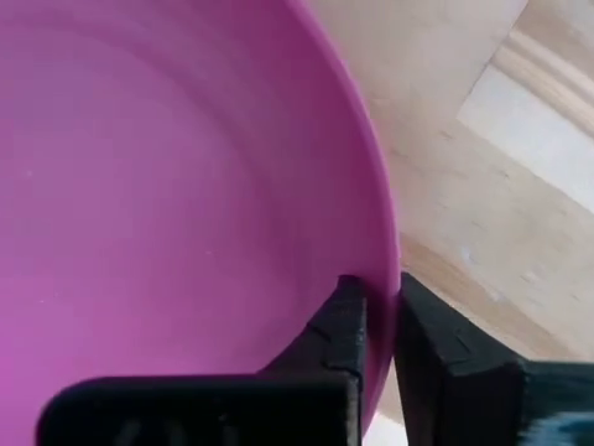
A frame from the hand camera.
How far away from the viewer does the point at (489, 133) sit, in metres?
About 0.107 meters
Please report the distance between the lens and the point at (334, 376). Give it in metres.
About 0.037 meters
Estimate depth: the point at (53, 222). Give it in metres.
About 0.126 meters
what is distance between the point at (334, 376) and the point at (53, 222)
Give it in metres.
About 0.117 meters
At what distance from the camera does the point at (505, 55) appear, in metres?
About 0.102 meters
